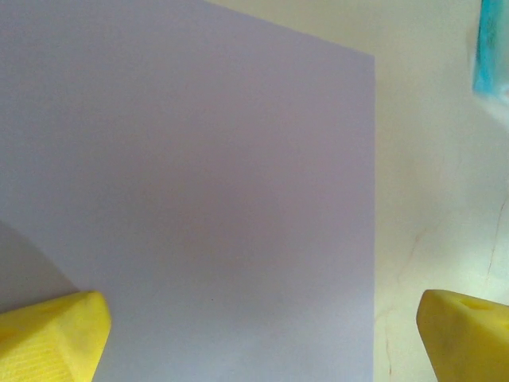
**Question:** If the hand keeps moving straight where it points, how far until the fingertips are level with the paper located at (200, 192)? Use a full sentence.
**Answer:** Moving straight along its axis, the tool tip reaches the level of the paper located at (200, 192) after 1.2 in.

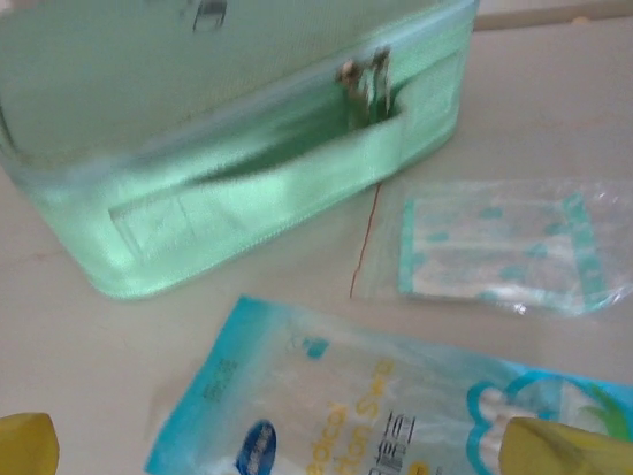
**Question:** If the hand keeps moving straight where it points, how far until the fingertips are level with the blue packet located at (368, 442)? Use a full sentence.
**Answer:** Moving straight along its axis, the tool tip reaches the level of the blue packet located at (368, 442) after 2.0 in.

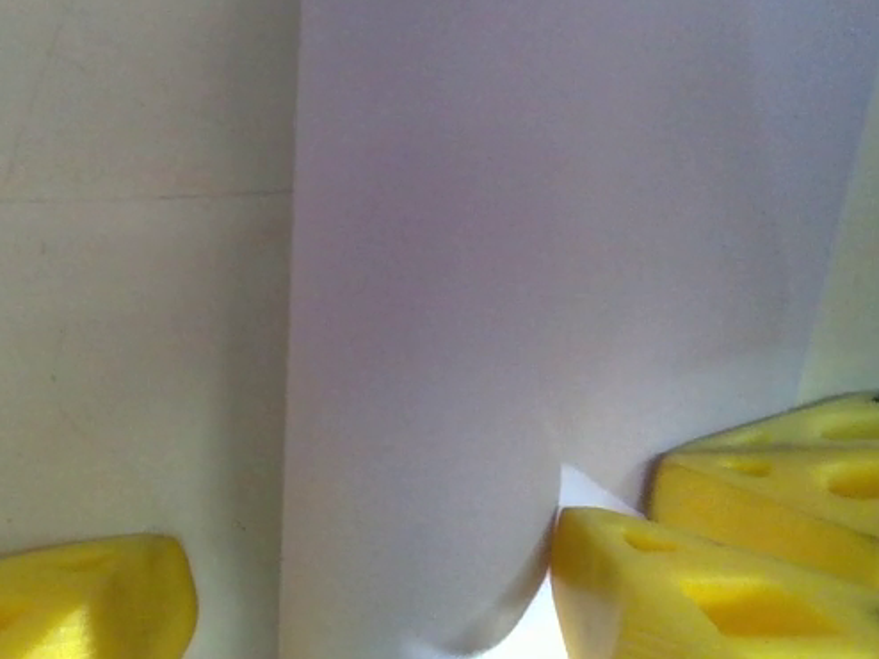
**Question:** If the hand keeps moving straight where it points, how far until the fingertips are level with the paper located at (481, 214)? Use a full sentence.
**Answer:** Moving straight along its axis, the tool tip reaches the level of the paper located at (481, 214) after 0.4 in.

